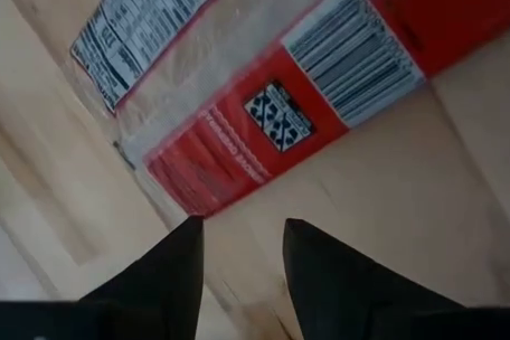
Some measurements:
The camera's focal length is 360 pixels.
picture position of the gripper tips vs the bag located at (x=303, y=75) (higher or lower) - lower
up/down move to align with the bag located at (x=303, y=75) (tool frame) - 4 cm up
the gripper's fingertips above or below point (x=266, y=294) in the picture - above
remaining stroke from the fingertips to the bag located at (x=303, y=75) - 4 cm
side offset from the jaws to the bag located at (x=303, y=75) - 2 cm right
